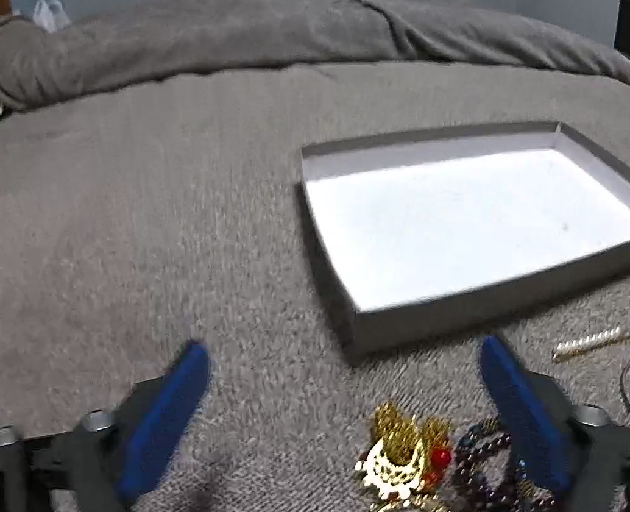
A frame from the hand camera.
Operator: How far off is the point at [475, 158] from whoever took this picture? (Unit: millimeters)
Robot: 336
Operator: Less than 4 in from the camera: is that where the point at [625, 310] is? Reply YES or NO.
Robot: NO.
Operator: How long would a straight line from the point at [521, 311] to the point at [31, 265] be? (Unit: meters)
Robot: 0.377
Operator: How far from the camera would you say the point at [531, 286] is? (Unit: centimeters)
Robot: 17.7
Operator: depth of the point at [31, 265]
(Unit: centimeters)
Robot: 26.1
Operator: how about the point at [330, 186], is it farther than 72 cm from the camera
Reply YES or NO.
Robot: NO.
